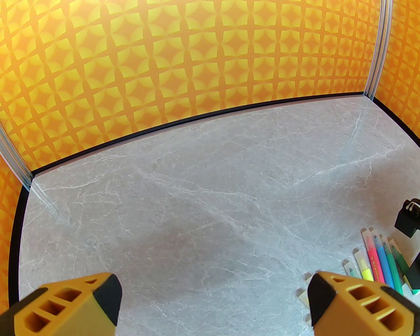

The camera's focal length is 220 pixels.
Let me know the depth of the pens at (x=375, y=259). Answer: 251 mm
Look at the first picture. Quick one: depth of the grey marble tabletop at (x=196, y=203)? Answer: 365 mm
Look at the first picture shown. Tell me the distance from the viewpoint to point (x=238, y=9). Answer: 366 mm
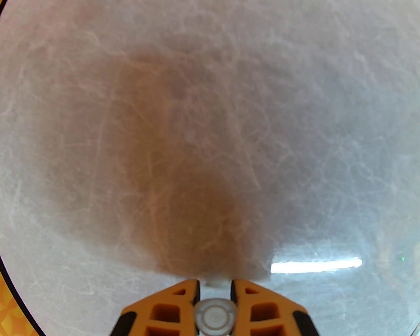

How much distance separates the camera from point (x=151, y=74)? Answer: 80 mm
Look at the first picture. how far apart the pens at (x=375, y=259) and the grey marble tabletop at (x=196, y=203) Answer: 320 mm
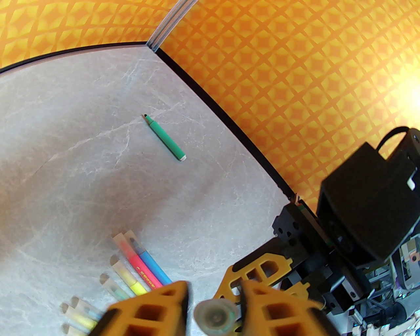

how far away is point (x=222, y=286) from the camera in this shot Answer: 134 mm
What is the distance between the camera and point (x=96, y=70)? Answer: 393 mm
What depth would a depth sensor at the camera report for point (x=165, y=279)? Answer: 271 mm
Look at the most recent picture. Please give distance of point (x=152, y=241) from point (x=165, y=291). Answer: 241 mm
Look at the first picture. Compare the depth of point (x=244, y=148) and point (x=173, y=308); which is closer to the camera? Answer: Point (x=173, y=308)
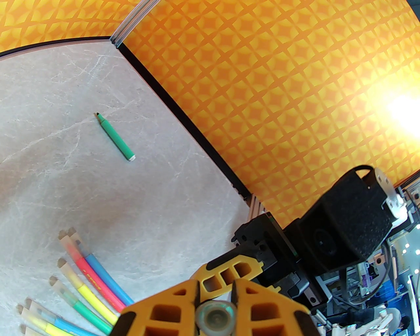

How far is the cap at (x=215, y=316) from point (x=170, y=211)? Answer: 368 mm
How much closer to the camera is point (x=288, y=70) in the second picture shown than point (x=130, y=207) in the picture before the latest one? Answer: 233 mm
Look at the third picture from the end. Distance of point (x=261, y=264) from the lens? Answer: 94 mm
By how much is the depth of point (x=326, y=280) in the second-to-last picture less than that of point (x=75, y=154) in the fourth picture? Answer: 195 mm
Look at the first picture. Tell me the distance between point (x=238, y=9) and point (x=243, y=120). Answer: 269 mm
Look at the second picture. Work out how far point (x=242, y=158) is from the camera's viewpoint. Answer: 84 mm
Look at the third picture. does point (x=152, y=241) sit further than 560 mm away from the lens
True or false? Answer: False
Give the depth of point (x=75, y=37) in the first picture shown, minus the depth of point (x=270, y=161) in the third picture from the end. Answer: 218 mm
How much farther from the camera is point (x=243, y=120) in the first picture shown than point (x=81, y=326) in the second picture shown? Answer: 381 mm
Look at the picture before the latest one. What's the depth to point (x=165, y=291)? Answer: 76 mm
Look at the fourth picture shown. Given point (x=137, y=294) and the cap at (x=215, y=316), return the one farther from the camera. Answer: Point (x=137, y=294)
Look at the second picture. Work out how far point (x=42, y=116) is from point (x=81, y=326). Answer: 169 mm
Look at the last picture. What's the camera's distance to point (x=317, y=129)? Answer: 589 mm
